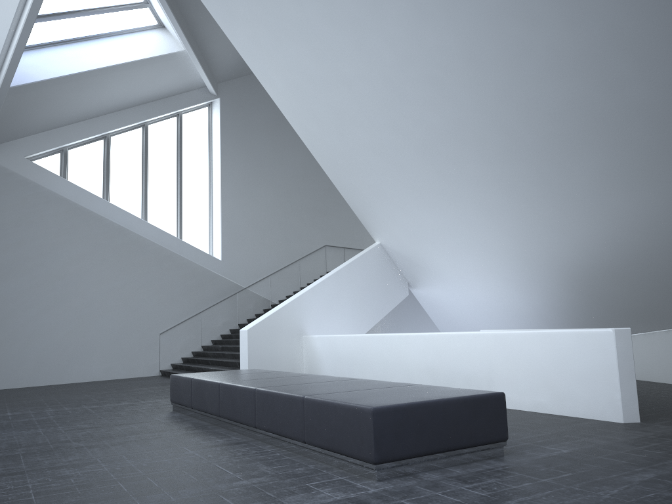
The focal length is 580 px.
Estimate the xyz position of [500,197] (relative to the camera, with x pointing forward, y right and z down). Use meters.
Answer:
(10.90, 3.08, -1.03)

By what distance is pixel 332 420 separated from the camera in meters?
5.08

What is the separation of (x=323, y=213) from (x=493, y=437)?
19240 mm

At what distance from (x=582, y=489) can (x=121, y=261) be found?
1562 cm

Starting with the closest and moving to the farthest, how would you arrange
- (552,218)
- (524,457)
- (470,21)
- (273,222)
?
1. (524,457)
2. (470,21)
3. (552,218)
4. (273,222)

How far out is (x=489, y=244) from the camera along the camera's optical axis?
12.7 m

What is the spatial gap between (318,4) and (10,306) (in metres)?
11.1

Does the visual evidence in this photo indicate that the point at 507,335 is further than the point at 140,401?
No

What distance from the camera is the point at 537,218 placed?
10.7m

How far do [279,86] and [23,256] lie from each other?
827 centimetres

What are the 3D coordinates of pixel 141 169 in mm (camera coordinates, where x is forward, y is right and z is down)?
(18858, -6305, -2669)

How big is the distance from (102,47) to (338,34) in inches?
356

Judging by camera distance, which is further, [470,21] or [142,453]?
[470,21]

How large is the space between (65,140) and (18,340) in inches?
225

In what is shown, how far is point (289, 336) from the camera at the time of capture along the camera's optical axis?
1329 centimetres

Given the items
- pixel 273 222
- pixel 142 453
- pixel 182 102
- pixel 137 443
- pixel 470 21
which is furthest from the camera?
pixel 273 222

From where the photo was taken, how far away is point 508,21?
7458 millimetres

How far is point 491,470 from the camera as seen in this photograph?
4752 millimetres

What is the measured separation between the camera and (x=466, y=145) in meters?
10.3

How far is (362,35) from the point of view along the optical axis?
9.69 metres

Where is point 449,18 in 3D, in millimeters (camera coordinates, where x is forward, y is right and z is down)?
(8099, 1575, -3247)

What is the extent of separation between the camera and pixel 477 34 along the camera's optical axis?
799 cm

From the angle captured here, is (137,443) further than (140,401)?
No
